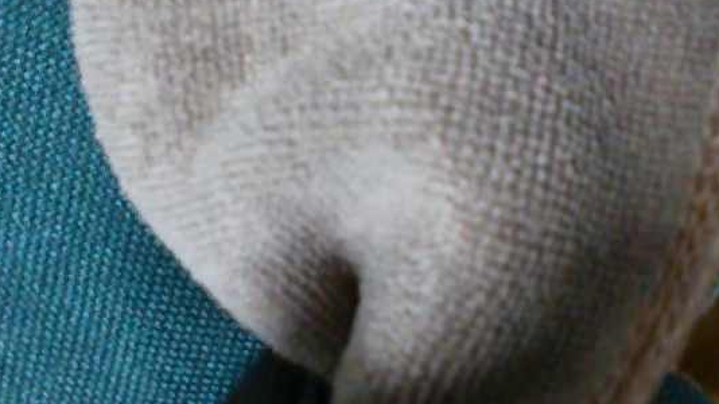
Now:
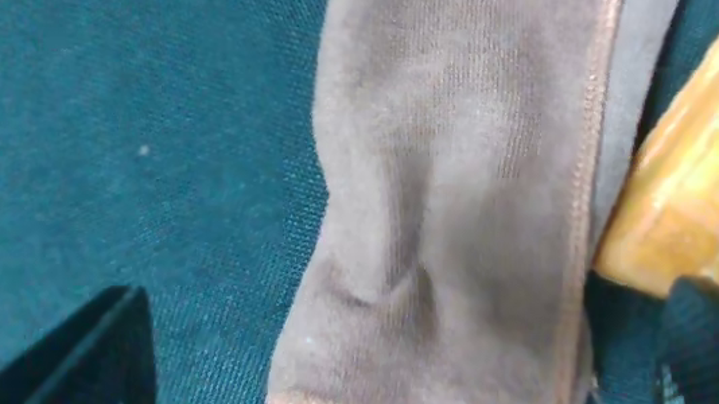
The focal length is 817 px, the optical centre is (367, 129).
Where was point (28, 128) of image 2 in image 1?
out of view
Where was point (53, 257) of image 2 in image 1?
out of view
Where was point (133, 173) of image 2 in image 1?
out of view
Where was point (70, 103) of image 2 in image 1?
out of view
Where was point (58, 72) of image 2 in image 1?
out of view
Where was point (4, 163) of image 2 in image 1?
out of view
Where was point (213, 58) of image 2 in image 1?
out of view
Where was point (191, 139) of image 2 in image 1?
out of view
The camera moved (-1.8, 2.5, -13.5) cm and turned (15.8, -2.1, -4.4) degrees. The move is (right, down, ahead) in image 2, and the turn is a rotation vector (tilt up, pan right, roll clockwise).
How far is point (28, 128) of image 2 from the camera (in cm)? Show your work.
In image 1: out of view, so can't triangulate
Depth by eye ≈ 23.2 cm
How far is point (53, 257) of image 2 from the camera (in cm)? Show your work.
In image 1: out of view, so can't triangulate
Depth by eye ≈ 23.1 cm
